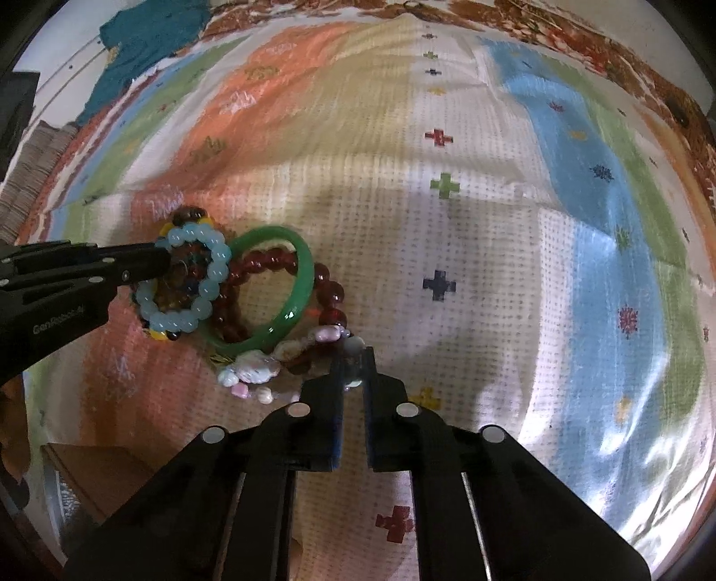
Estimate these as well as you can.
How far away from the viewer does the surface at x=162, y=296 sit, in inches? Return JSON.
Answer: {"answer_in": 5.2}
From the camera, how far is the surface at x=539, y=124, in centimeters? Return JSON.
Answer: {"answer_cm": 16.7}
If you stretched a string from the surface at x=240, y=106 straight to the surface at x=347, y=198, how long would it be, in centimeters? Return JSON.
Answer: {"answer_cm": 17.6}
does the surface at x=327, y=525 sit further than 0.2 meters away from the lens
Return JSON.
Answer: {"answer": false}
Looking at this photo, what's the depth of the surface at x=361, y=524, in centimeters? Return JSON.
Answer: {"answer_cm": 9.1}
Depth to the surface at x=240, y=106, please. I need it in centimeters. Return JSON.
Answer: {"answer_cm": 20.3}
